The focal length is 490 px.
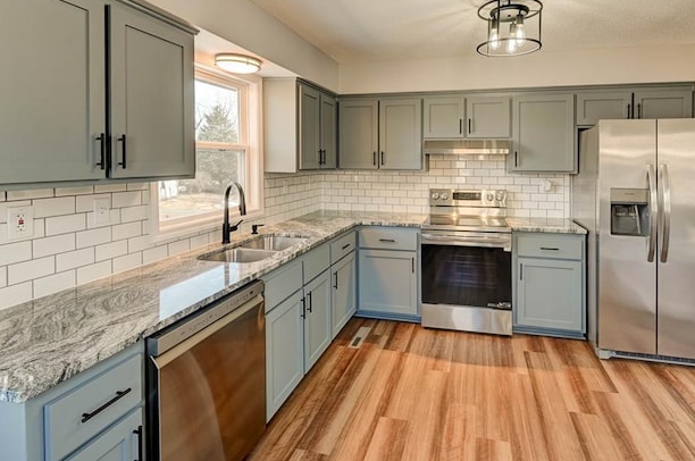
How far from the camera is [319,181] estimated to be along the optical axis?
505 centimetres

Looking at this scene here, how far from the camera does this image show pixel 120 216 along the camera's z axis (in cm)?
233

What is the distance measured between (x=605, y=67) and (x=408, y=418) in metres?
3.24

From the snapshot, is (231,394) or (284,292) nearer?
(231,394)

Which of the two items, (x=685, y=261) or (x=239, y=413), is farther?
(x=685, y=261)

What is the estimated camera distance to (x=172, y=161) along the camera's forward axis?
7.08ft

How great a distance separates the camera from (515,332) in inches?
159

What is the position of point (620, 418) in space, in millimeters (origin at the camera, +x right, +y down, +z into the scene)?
(1508, 1038, 2693)

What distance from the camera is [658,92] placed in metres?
3.93

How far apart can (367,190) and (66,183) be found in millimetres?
3535

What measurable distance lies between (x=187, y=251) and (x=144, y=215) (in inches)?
16.2

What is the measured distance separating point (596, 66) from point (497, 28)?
183 centimetres

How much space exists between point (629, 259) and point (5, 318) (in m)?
3.61

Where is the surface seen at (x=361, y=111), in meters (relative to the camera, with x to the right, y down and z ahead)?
(0.13, -1.12, 4.58)

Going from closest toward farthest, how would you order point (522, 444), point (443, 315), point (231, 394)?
point (231, 394) → point (522, 444) → point (443, 315)

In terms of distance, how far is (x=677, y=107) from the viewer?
391cm

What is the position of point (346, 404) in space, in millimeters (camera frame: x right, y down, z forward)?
(-4, 1022, 2849)

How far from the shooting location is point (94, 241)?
2.17 m

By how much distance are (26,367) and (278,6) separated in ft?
8.11

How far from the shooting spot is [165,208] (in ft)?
9.11

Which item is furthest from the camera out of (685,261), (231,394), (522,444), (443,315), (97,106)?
(443,315)

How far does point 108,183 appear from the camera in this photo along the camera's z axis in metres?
1.81

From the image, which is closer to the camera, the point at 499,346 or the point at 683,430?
the point at 683,430
